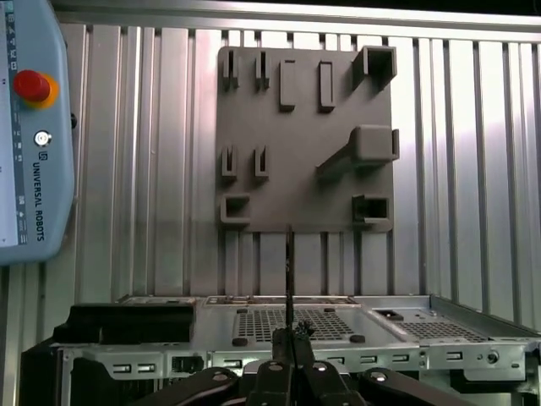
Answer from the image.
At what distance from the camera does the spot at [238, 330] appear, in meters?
Estimated at 0.256 m.
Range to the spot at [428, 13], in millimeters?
Depth: 419 mm.
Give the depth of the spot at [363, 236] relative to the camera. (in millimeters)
Maybe 397 mm.
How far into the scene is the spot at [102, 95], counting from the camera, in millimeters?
It's 386 mm away.
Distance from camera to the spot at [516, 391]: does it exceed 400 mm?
No
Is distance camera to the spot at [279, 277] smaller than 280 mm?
No
